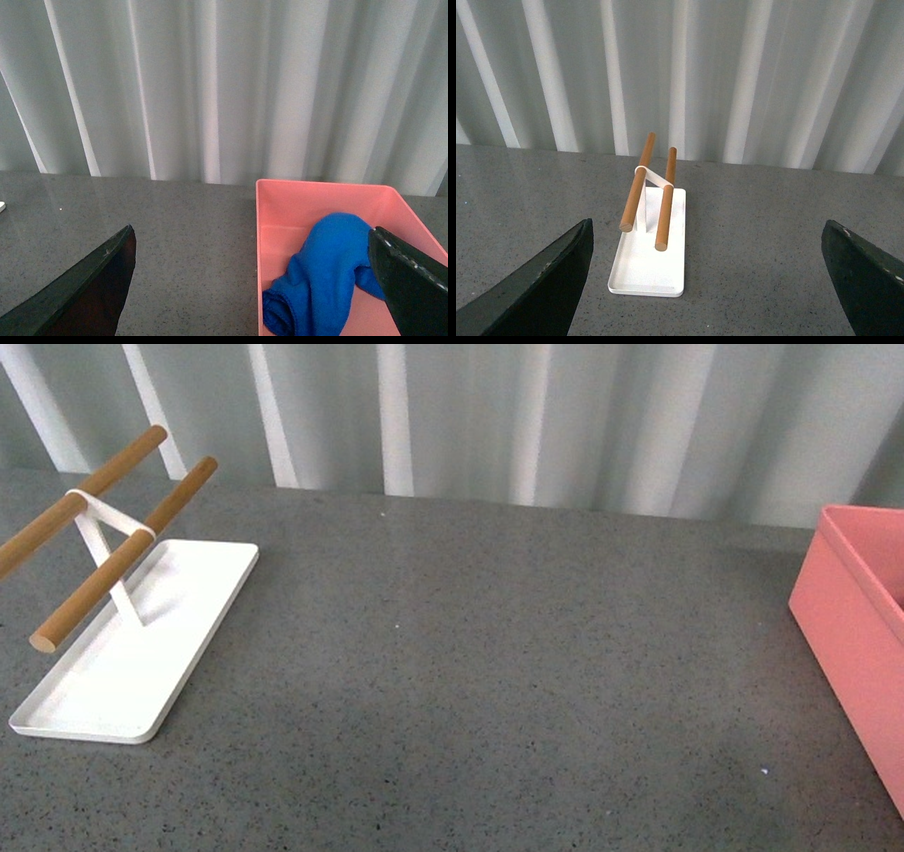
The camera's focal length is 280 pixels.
**how should the end effector move to reach the towel near (319,277), relative to itself**
Right 11.9 centimeters, down 24.2 centimeters, forward 17.8 centimeters

